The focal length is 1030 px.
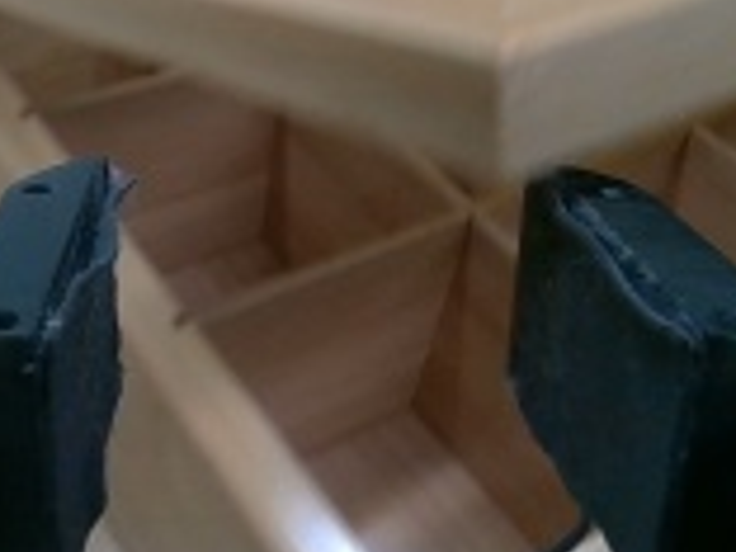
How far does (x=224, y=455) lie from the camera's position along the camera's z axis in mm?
164

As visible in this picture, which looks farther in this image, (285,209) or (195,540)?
(285,209)

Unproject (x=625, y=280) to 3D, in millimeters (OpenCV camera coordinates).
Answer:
(20, 0, 86)

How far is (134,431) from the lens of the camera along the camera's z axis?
0.192m

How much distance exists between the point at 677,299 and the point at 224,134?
0.665 feet

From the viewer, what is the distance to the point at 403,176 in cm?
24.6

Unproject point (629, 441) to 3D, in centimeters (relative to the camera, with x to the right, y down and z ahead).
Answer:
(2.0, 1.3, 8.4)

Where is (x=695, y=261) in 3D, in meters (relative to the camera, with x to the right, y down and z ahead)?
(0.026, -0.001, 0.087)

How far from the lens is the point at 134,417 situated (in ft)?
0.622

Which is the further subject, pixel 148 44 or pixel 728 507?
pixel 148 44

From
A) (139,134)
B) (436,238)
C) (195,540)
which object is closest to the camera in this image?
(195,540)

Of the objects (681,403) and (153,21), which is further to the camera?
(153,21)

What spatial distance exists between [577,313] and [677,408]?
0.017m

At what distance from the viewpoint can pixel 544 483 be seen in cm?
23.7

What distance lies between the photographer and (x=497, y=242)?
22.0cm

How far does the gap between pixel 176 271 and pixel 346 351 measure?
79 millimetres

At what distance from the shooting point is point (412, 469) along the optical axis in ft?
0.839

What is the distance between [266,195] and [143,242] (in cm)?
3.9

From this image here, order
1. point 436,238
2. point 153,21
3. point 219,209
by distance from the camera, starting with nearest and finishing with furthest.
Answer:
1. point 153,21
2. point 436,238
3. point 219,209

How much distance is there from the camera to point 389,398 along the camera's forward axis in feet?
0.839

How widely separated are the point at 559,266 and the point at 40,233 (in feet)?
0.152

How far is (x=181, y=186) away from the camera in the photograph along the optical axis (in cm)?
27.1
